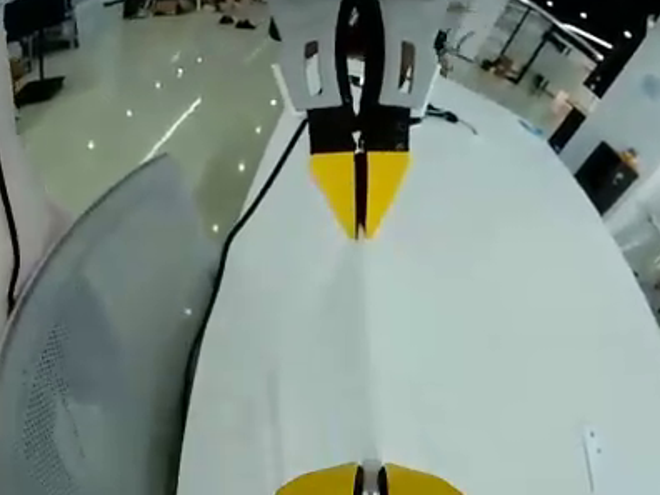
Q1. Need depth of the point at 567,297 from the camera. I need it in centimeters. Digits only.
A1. 62.2

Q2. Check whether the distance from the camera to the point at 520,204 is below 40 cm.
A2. No.

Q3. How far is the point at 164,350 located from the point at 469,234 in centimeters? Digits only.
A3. 55.7

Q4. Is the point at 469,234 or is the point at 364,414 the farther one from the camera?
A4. point at 469,234

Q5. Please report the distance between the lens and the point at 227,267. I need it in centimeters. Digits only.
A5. 43.2

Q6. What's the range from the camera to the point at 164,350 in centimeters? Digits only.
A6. 33.3

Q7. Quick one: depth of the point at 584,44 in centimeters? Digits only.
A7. 411.5

